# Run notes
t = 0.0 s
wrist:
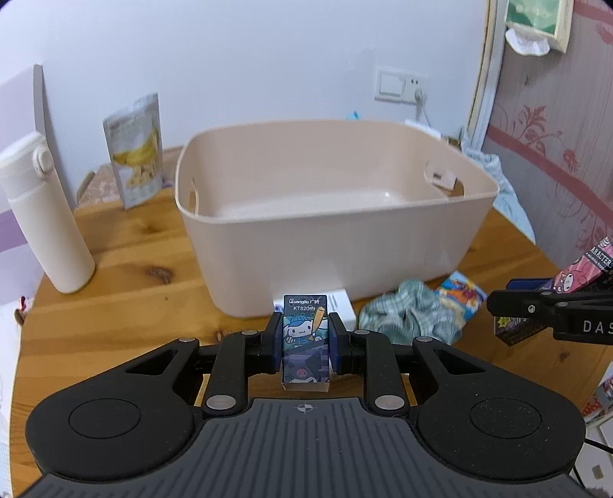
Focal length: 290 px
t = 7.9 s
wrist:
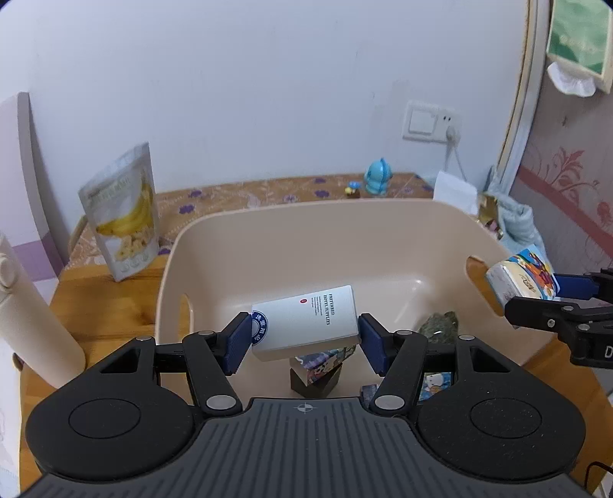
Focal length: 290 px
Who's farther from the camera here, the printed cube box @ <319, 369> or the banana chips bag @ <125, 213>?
The banana chips bag lies farther out.
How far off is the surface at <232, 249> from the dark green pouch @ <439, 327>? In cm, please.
About 22.2 cm apart.
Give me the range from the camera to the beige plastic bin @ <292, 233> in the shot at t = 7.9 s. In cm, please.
Around 28.0 cm.
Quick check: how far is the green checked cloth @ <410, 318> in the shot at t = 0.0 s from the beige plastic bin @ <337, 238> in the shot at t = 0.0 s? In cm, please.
I'd say 8.0 cm.
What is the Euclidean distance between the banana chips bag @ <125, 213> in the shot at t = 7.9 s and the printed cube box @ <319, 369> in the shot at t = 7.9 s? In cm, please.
Estimated: 28.6 cm.
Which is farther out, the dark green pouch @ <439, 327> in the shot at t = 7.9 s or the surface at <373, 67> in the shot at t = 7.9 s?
The surface at <373, 67> in the shot at t = 7.9 s.
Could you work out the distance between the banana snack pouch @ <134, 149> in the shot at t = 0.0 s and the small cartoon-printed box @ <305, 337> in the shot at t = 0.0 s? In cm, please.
Just about 37.7 cm.
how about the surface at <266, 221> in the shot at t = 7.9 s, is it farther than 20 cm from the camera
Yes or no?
Yes
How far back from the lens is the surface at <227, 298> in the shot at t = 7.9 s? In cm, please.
The surface at <227, 298> in the shot at t = 7.9 s sits about 30.1 cm away.
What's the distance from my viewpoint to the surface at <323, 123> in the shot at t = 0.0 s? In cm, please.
I'd estimate 33.5 cm.
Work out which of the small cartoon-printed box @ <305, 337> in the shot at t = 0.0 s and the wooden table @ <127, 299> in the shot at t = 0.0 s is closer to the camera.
The small cartoon-printed box is nearer.
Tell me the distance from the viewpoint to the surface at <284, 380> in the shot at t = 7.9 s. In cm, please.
I'd say 24.9 cm.
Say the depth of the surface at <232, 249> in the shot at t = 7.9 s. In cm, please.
27.2 cm.
